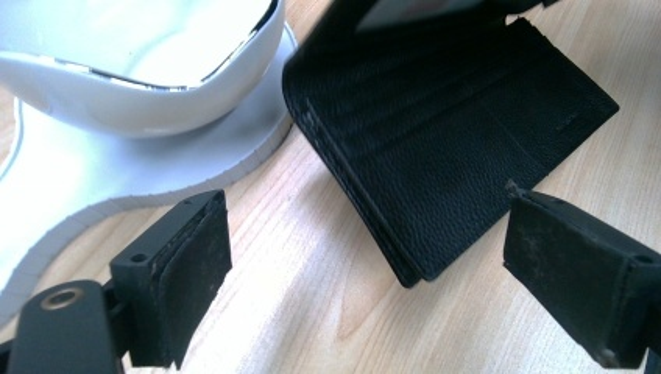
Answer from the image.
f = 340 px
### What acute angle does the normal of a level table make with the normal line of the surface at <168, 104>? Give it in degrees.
85

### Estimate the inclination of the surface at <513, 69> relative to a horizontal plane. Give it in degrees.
16

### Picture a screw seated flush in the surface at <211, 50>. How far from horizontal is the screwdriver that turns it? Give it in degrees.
83

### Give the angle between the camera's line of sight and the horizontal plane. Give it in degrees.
66

